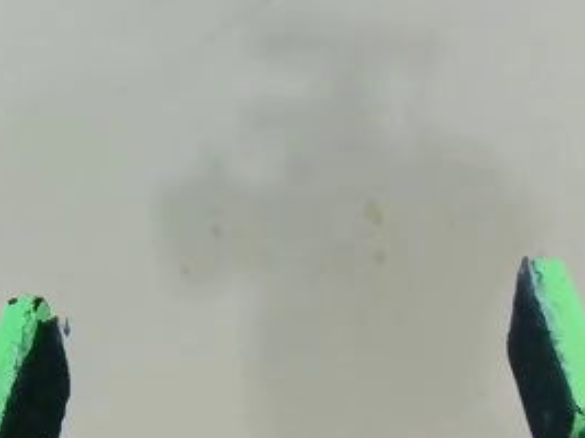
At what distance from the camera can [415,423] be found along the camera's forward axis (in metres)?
0.455

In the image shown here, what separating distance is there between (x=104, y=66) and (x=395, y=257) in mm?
191

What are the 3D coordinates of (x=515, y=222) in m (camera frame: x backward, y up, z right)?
(-0.454, -0.004, 0.131)

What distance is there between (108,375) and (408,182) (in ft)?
0.643

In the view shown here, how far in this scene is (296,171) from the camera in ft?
1.412

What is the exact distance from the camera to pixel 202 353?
43.1 cm

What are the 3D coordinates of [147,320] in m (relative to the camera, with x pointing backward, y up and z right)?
(-0.425, -0.056, -0.077)

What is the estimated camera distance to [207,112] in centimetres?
42.0

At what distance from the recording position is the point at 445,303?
45.1cm

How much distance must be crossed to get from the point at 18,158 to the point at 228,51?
127 millimetres

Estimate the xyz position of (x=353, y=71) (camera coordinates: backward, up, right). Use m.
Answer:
(-0.431, 0.080, 0.035)

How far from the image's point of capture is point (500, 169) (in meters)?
0.450

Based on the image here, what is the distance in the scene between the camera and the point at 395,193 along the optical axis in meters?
0.441

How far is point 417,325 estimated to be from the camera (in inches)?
17.70

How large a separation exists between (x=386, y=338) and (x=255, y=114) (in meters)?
0.146

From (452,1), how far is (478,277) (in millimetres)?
157

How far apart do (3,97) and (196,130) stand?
0.347ft

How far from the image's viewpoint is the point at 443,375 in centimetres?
45.5
